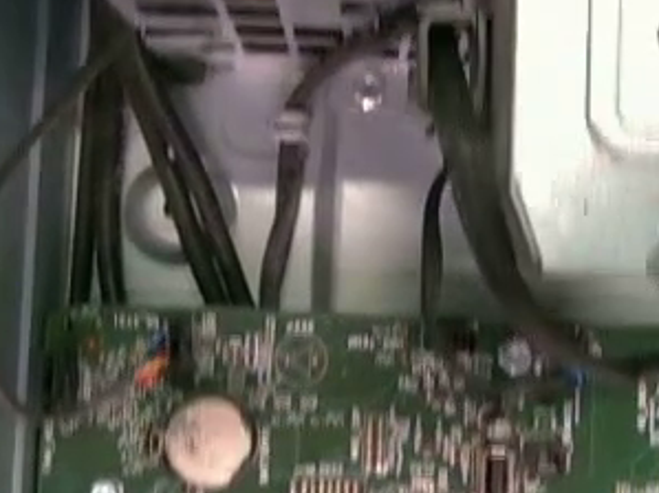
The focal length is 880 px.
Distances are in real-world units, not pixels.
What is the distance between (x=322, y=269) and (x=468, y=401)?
0.049m

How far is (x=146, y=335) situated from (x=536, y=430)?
0.094 m

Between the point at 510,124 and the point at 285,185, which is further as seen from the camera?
the point at 285,185

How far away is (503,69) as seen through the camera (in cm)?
13.4

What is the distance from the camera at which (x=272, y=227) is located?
0.731ft

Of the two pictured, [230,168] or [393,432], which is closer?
[393,432]

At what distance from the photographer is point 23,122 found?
0.646 ft

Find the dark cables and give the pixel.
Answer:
[106,181]

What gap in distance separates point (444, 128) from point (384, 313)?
88 mm

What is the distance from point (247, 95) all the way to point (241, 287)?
5.0 cm

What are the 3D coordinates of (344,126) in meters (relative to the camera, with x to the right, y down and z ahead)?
(0.004, -0.030, 0.223)

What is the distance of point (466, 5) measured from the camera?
5.93 inches

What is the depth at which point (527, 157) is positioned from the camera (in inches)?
4.98

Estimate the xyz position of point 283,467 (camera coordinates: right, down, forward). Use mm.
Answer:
(-11, 52, 206)

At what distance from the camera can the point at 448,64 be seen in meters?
0.146

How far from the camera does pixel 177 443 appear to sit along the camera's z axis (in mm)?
201

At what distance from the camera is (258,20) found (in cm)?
19.1

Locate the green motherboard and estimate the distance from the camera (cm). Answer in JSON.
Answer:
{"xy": [340, 465], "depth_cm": 20.5}

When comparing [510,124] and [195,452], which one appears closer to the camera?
[510,124]
